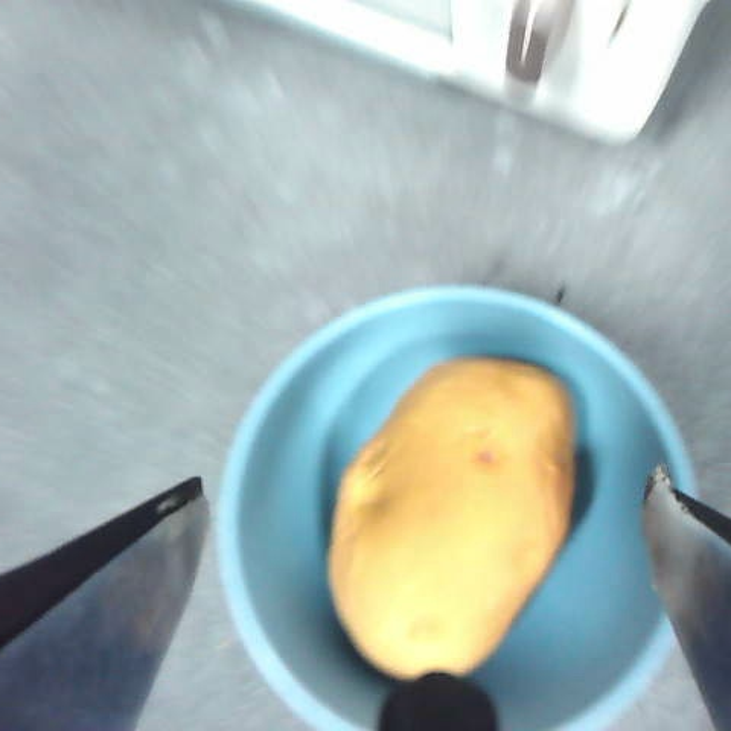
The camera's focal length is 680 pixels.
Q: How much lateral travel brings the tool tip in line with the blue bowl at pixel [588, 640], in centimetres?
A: The left/right displacement of the blue bowl at pixel [588, 640] relative to the tool tip is 4.6 centimetres right.
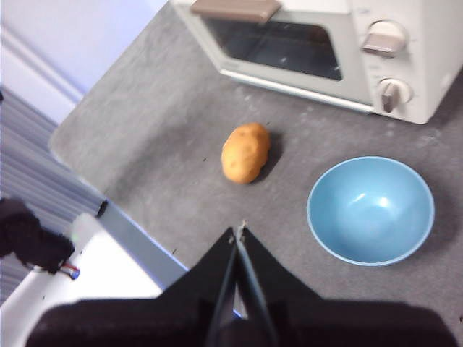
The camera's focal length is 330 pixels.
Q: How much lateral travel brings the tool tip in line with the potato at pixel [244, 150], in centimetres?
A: The left/right displacement of the potato at pixel [244, 150] relative to the tool tip is 1.1 centimetres right.
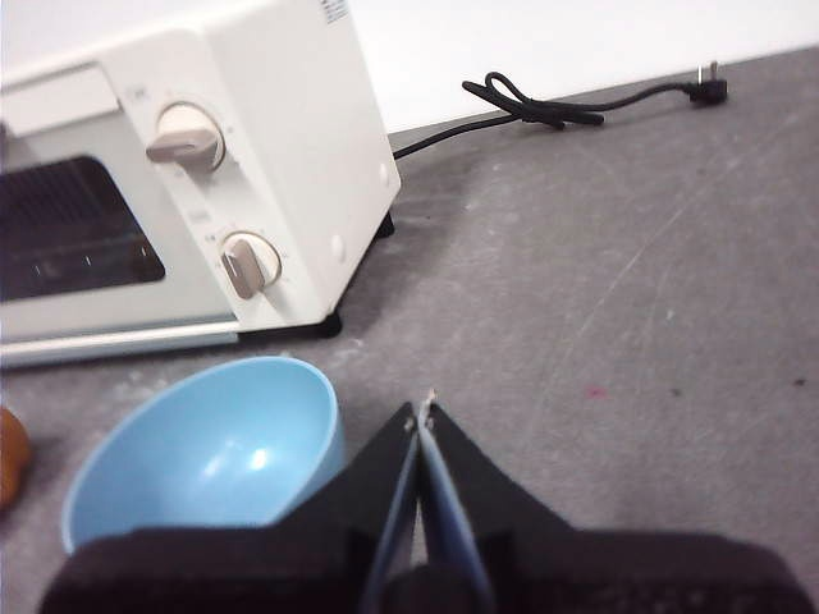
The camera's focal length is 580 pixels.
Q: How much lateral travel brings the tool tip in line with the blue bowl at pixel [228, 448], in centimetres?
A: The left/right displacement of the blue bowl at pixel [228, 448] relative to the tool tip is 10.1 centimetres left.
